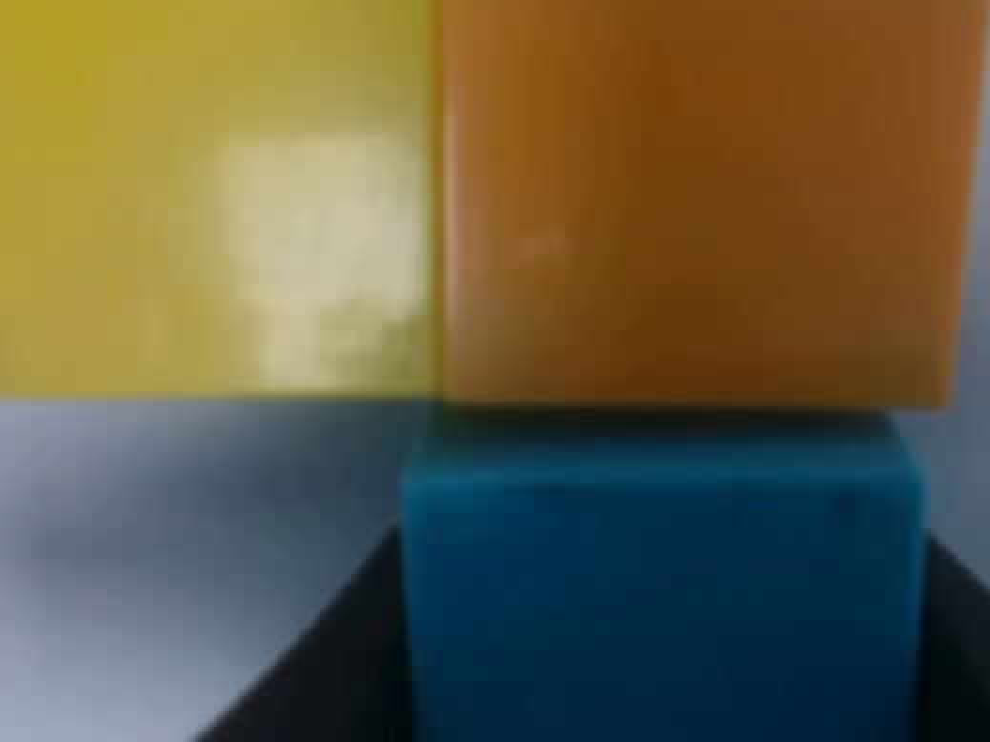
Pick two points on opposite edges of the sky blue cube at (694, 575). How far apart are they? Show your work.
Actual span ≈ 4.2 cm
Opposite edges: (403, 575), (924, 575)
Apparent span = 924 - 403 = 521 px
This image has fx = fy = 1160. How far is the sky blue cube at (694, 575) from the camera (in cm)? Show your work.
Depth = focal length × actual span / apparent span = 1160 × 4.2 / 521 = 9.4 cm
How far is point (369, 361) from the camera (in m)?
0.098
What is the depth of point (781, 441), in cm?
9.8
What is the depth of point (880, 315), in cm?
9.5
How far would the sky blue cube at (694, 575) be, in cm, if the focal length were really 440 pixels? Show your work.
Depth = focal length × actual span / apparent span = 440 × 4.2 / 521 = 3.5 cm
